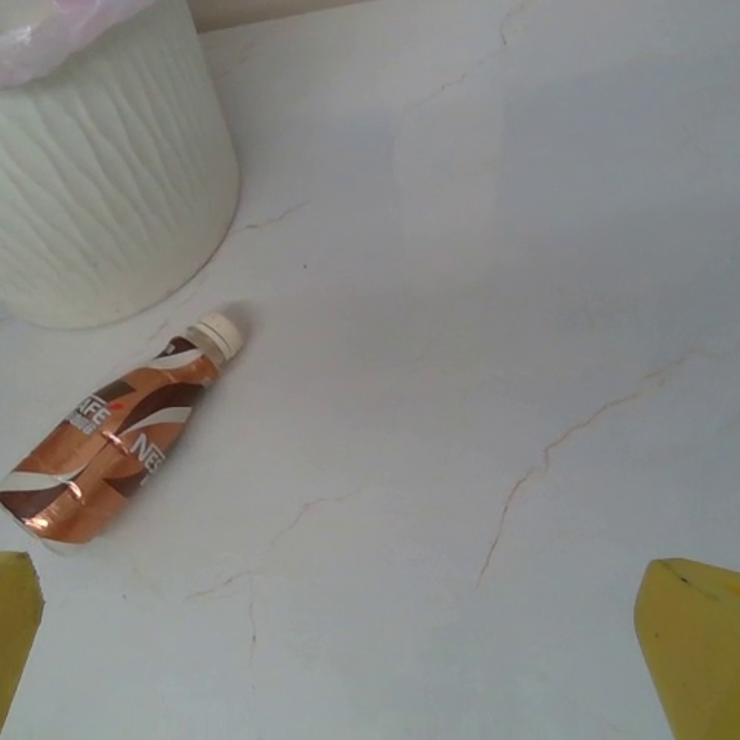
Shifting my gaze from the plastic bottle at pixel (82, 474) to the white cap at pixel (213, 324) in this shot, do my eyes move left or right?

right

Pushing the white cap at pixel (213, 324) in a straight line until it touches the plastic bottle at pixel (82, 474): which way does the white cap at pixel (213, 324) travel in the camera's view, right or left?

left

